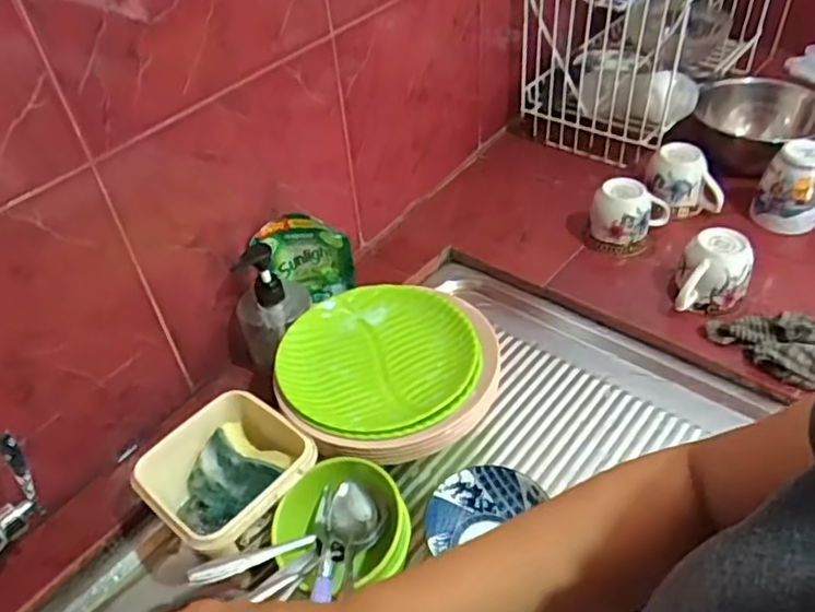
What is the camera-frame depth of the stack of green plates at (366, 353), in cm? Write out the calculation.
Edges: (273, 361), (482, 361)
Physical span across the line of sight ≈ 20.6 cm
Span in pixels = 482 - 273 = 209 px
Focal length ≈ 660 px
Depth = focal length · physical span / span in pixels = 660 · 20.6 / 209 = 65.1 cm
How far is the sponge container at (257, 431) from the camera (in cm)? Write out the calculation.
Edges: (274, 409), (169, 528)
Physical span across the line of sight ≈ 14.5 cm
Span in pixels = √((274 - 169)² + (528 - 409)²) = 159 px
Depth = focal length · physical span / span in pixels = 660 · 14.5 / 159 = 60.2 cm
